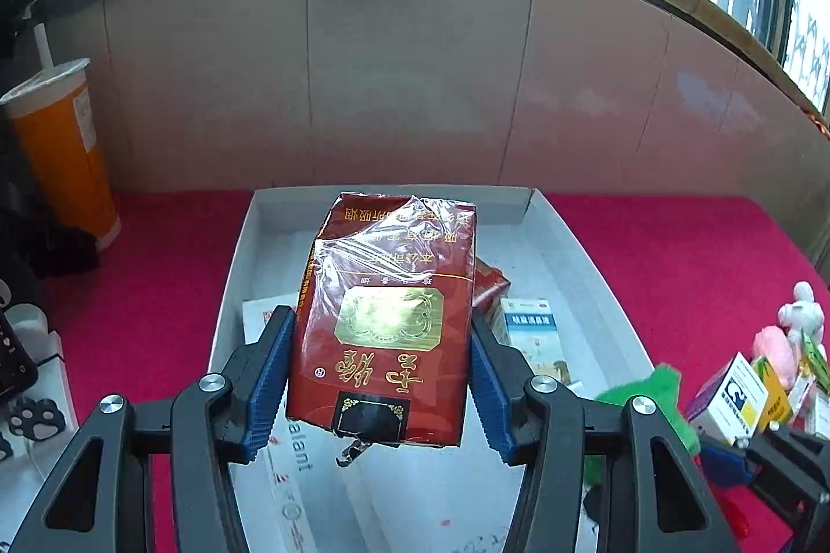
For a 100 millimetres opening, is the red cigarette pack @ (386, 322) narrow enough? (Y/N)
Y.
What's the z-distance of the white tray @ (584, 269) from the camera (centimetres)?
24.2 centimetres.
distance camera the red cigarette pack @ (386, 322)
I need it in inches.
4.1 inches.
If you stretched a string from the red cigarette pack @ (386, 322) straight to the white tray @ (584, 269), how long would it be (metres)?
0.210 metres.
